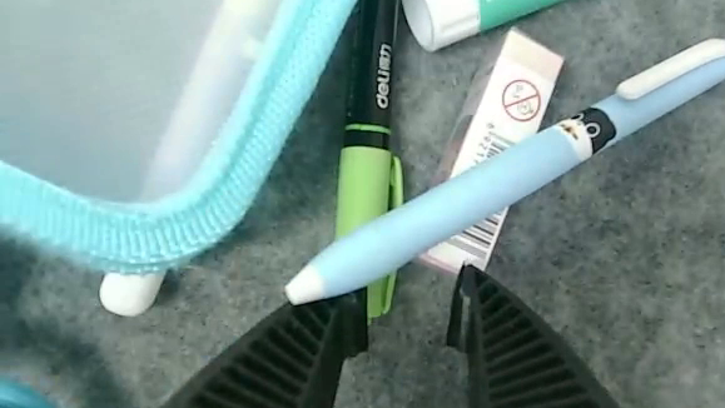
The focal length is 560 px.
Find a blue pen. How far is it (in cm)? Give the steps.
Position in the image: (501, 189)
Edges: (510, 147), (535, 190)
Span in the image = √((535 - 510)² + (190 - 147)²) = 50 px
Actual span ≈ 1.1 cm
Depth = focal length · actual span / span in the image = 560 · 1.1 / 50 = 12.3 cm
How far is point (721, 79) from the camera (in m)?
0.149
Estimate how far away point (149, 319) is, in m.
0.127
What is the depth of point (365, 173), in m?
0.128
